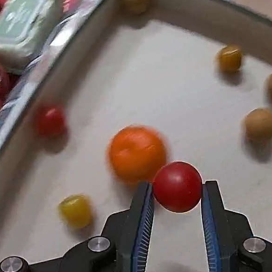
the red cherry tomato at (177,187) measured width (cm) = 2
closer one (the green box at (25,25), the red cherry tomato at (177,187)) = red cherry tomato
